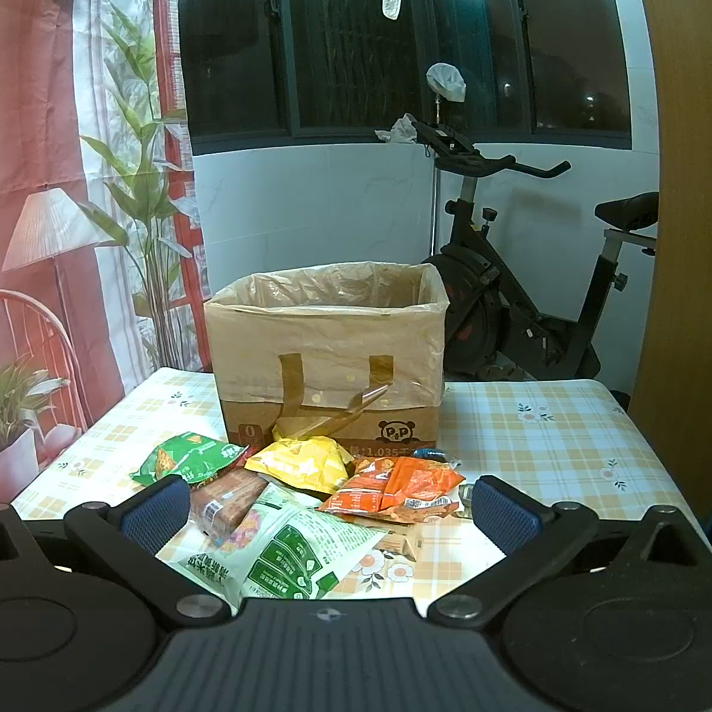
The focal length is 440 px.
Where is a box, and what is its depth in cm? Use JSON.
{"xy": [328, 359], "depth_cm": 53.5}
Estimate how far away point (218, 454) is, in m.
0.537
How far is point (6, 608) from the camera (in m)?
0.044
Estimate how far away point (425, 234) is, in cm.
190.5
